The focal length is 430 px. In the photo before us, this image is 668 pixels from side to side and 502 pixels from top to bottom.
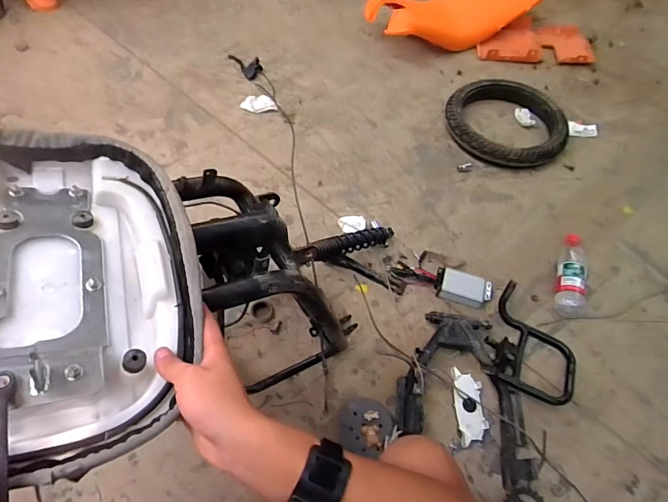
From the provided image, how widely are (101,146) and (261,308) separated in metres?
0.56

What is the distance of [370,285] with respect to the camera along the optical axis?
3.375ft

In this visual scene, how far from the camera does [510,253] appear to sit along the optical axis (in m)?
1.07

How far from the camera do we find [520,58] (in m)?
1.35

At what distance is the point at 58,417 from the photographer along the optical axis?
371 millimetres

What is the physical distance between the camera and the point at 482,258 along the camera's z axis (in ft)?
3.54

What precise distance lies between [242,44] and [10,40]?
0.77 m

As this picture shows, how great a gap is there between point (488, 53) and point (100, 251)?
134.9 cm

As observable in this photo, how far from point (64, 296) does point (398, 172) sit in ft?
3.08

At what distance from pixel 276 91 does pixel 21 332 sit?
1157 millimetres

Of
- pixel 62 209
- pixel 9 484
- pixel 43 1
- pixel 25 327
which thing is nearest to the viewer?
pixel 9 484

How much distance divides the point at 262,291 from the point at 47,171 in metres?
0.29

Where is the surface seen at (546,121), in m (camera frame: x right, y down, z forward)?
(0.581, -0.354, 1.185)

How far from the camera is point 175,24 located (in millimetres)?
1540

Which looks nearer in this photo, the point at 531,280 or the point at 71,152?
the point at 71,152

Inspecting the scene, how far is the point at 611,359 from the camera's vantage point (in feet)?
3.04

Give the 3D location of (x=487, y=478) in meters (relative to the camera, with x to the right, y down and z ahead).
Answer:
(0.291, 0.429, 0.817)

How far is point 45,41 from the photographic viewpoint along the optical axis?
4.756 feet

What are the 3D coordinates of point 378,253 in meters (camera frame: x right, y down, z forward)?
(0.111, 0.007, 1.083)

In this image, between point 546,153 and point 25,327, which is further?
point 546,153

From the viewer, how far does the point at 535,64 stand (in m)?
1.33

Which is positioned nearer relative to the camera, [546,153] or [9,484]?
[9,484]

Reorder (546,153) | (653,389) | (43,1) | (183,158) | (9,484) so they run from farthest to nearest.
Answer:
(43,1) → (183,158) → (546,153) → (653,389) → (9,484)
